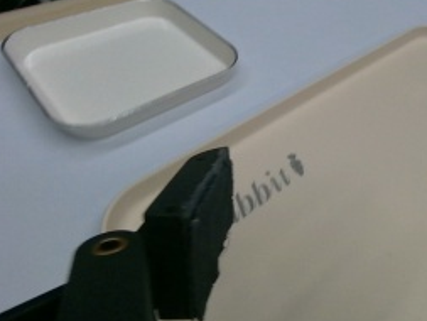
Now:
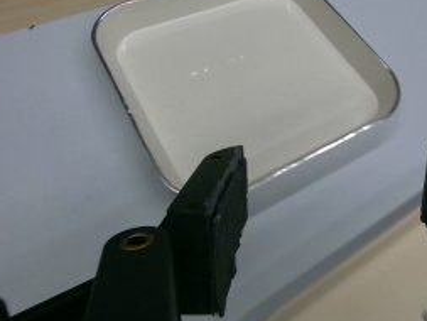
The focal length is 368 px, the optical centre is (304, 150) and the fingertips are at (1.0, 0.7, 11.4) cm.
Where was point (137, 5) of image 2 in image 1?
[39, 29]
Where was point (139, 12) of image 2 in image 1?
[41, 33]
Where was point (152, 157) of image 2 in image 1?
[47, 115]
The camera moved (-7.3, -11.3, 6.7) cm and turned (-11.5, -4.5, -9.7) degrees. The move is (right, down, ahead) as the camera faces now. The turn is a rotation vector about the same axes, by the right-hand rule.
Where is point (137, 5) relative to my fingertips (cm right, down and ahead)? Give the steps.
Match in image 1: (39, 29)
Lens distortion: small
With the camera's turn undone = (39, 29) rotated by (11.5, 4.5, 9.7) degrees = (88, -95)
Shift in y = -95 − 5 = -100 px
Pixels from centre = -95 − 150 = -245 px
Depth = (focal length × move down − pixels from centre × move ahead) / shift = (368 × (-11.3) − (-245) × 6.7) / (-100) = (-4158.4 − (-1641.5)) / (-100) = -2516.9 / (-100) = 25.2 cm
Right of the camera = (x − centre x) × depth / focal length = (137 − 304) × 25.2 / 368 = -11.4 cm
Down from the camera = (y − centre y) × depth / focal length = (5 − 150) × 25.2 / 368 = -9.9 cm
From the fingertips = (right, down, depth) − fingertips = (-11.4, -9.9, 25.2) − (1.0, 0.7, 11.4) = (-12.4, -10.6, 13.8) cm
Is that point where the fingertips would close? no
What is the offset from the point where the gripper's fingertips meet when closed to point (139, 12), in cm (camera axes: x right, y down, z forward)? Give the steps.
Match in image 1: (41, 33)
Lens distortion: small
With the camera's turn undone = (41, 33) rotated by (11.5, 4.5, 9.7) degrees = (89, -90)
Shift in y = -90 − 12 = -102 px
Pixels from centre = -90 − 150 = -240 px
Depth = (focal length × move down − pixels from centre × move ahead) / shift = (368 × (-11.3) − (-240) × 6.7) / (-102) = (-4158.4 − (-1608)) / (-102) = -2550.4 / (-102) = 25.0 cm
Right of the camera ≈ -11.3 cm
Down from the camera ≈ -9.5 cm
From the fingertips = (right, down, depth) − fingertips = (-11.3, -9.5, 25.0) − (1.0, 0.7, 11.4) = (-12.3, -10.2, 13.6) cm
Is that point where the fingertips would close? no
